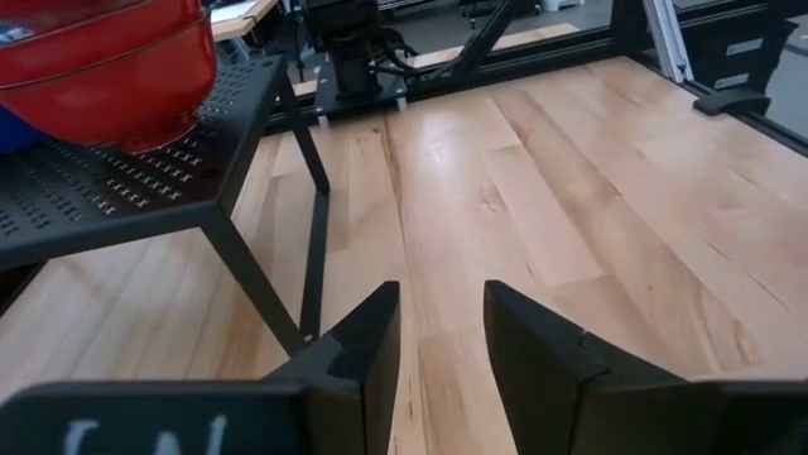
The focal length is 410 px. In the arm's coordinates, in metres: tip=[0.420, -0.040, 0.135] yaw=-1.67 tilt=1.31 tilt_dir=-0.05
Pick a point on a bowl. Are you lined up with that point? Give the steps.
Bowl: pixel (121, 103)
Spot straight below the gripper: below the image
Error right in the image: about -0.147 m
Error up in the image: about 0.121 m
Image right, in the arm's axes = (cos(yaw), sin(yaw)) = (cos(-1.67), sin(-1.67)) = (-0.099, -0.995)
Image up, in the arm's axes = (-sin(yaw), cos(yaw)) = (0.995, -0.099)
Move = error right * image right + error up * image up = -0.147 * (-0.099, -0.995) + 0.121 * (0.995, -0.099) = (0.135, 0.134) m
New position = tip + move = (0.420, -0.040) + (0.135, 0.134) = (0.555, 0.094) m
Length of the move = sqrt(0.135^2 + 0.134^2) = 0.190 m
Lined up (within 0.02 m)? 0.190 >= 0.02, so no
